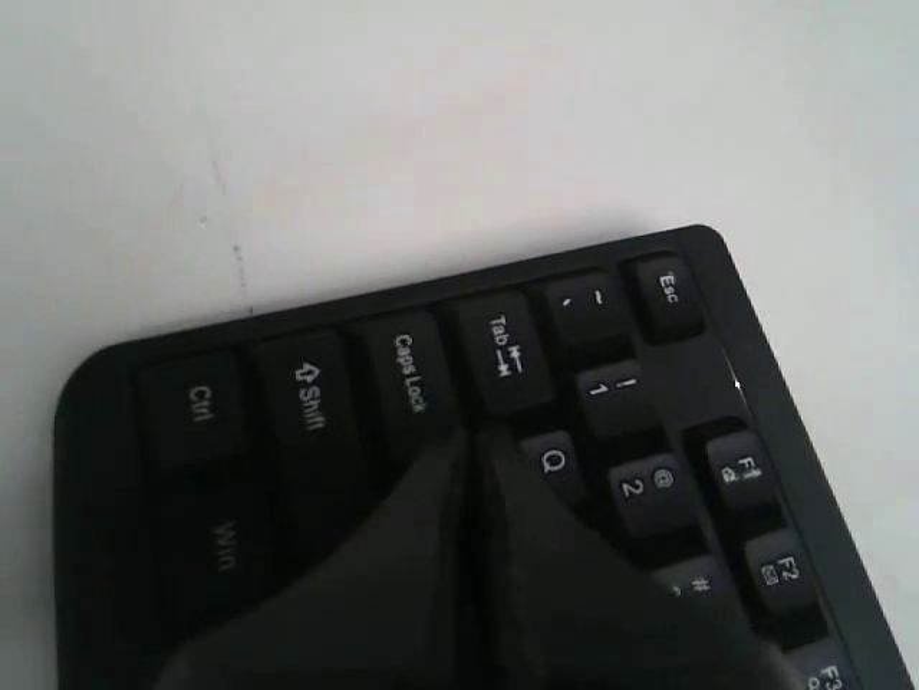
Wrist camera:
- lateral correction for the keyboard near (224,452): left
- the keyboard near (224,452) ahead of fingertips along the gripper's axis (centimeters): 0.7
